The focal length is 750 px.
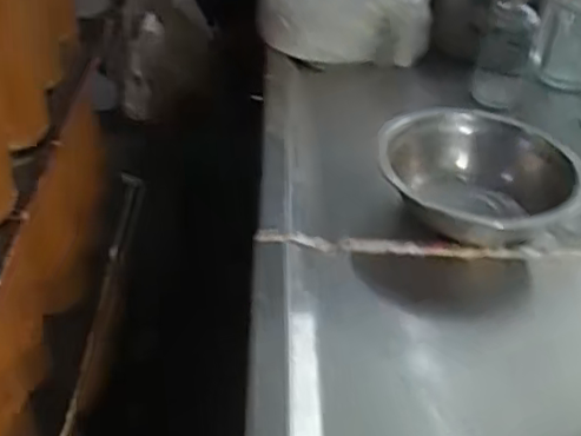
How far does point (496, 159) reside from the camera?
2.060 feet

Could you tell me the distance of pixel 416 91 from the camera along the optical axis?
840mm

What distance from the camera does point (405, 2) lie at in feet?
2.762

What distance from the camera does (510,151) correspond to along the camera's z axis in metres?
0.622

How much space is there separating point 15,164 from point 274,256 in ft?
0.739

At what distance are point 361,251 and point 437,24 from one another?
412 mm

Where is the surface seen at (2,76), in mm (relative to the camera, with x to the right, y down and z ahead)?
(-203, -101, 544)

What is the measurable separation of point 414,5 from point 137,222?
409 millimetres

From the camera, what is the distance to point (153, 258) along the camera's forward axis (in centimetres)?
89.9

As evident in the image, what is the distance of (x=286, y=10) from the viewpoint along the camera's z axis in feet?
2.905

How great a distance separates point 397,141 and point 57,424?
0.377m

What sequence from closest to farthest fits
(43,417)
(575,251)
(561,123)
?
(575,251) → (43,417) → (561,123)

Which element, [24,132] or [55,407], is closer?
[24,132]

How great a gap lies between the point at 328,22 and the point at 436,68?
0.475 ft

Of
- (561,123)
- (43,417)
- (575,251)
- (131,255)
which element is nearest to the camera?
(575,251)

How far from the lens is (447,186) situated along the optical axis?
2.097 feet

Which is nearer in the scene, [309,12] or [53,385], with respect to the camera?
[53,385]

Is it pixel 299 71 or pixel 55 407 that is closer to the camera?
pixel 55 407

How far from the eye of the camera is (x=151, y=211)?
909 mm

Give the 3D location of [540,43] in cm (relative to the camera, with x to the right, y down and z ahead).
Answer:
(28.4, -19.9, 84.5)

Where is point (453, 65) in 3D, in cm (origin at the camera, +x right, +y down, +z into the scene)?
(18.3, -17.2, 83.9)

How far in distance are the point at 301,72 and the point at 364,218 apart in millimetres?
264

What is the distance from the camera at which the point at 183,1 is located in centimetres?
131.2
